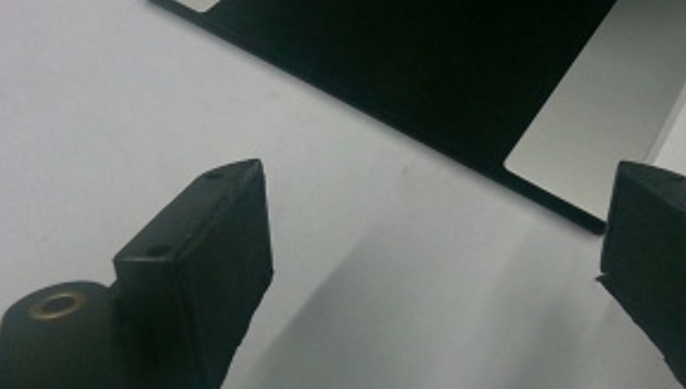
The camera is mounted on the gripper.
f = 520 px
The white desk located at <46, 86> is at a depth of 15.8 centimetres.
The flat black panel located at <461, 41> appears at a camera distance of 15.1 centimetres.
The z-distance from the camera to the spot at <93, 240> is 12.9 centimetres.
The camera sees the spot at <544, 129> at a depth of 13.3 centimetres.
